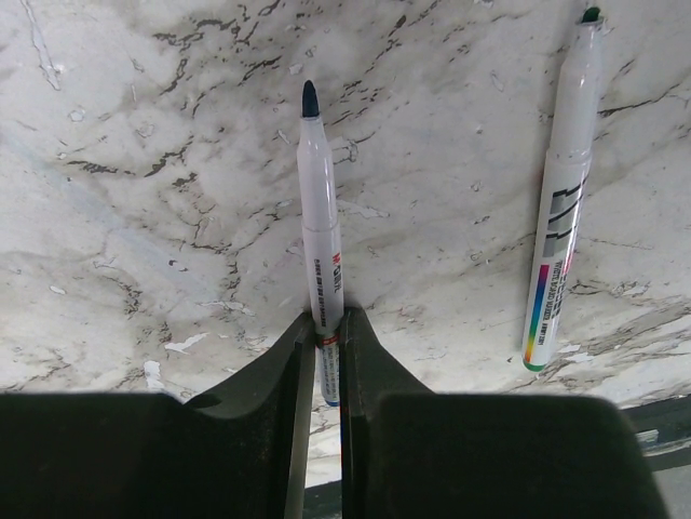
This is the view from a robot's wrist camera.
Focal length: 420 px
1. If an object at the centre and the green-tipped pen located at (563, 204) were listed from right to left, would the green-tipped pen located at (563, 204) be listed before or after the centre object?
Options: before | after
before
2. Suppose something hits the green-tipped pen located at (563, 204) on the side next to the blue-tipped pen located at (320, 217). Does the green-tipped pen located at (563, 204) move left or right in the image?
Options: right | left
right
